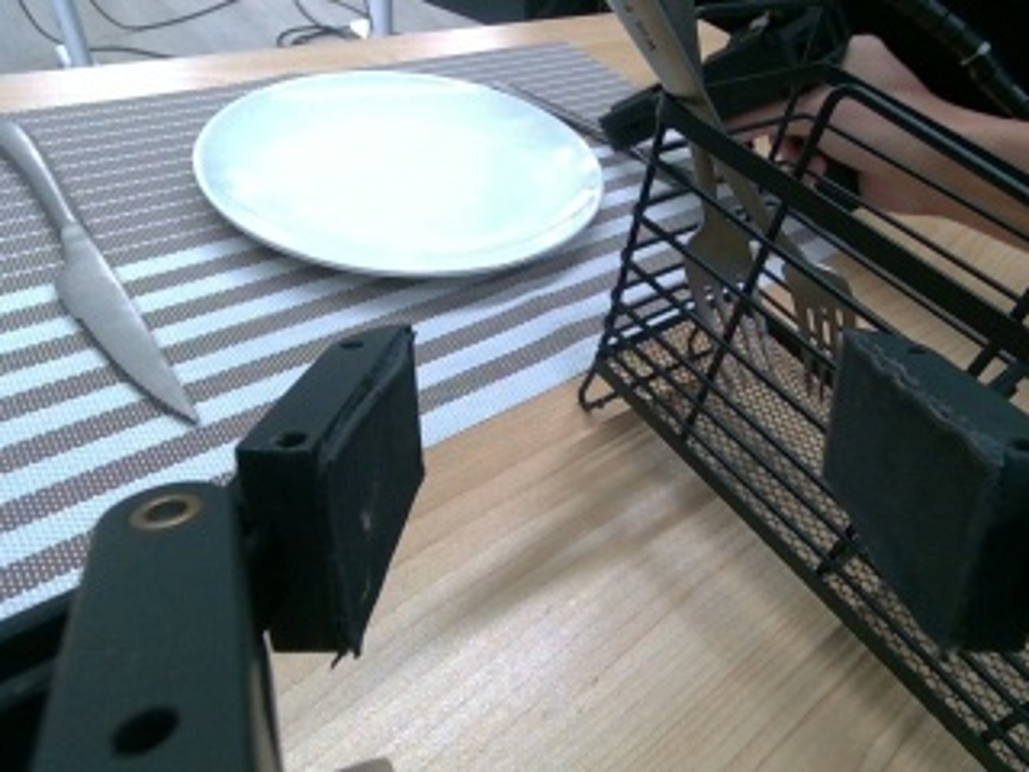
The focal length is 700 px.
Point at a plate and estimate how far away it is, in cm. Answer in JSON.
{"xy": [390, 172], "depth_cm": 36.6}
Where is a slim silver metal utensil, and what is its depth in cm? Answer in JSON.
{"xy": [98, 300], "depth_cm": 26.8}
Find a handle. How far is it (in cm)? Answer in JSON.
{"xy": [1, 133], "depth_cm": 33.2}
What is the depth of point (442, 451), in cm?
25.0
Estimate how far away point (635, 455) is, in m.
0.265
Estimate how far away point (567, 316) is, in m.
0.314
